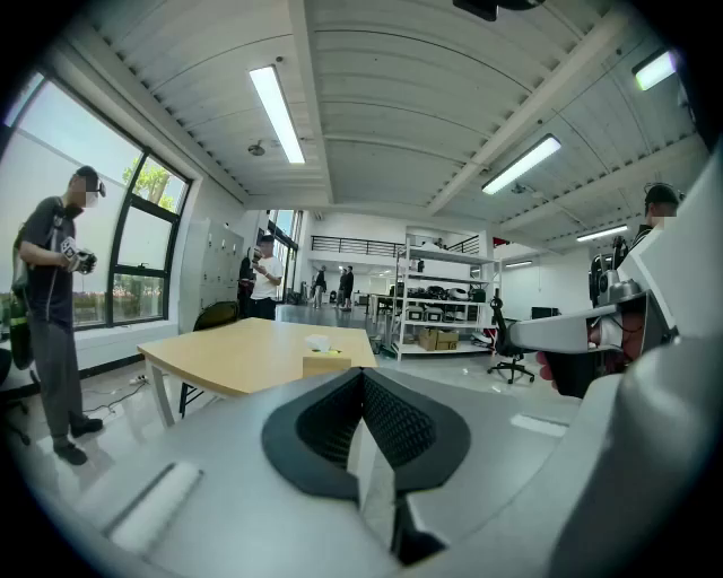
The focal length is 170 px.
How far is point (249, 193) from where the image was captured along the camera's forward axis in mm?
2754

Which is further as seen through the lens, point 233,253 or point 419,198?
point 419,198

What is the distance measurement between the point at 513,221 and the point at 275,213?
6.084 meters

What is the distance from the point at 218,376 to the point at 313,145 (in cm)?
243.3

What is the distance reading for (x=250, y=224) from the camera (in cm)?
319.5

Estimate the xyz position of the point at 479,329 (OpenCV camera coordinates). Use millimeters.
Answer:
(2566, 906, 3205)

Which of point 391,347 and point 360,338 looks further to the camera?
point 391,347

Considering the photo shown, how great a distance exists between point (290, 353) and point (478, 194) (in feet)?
11.076

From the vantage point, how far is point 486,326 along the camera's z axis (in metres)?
2.742

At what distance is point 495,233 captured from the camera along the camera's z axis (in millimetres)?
3148

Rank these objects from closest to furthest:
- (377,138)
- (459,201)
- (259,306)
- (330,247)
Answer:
1. (377,138)
2. (259,306)
3. (459,201)
4. (330,247)

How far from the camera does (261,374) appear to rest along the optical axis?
49.4 centimetres

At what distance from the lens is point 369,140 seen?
1615 millimetres

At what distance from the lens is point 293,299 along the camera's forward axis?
5.384m

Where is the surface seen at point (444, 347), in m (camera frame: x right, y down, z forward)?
(1.354, 0.973, 2.521)

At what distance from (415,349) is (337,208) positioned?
2.841 meters

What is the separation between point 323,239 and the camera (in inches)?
208.77
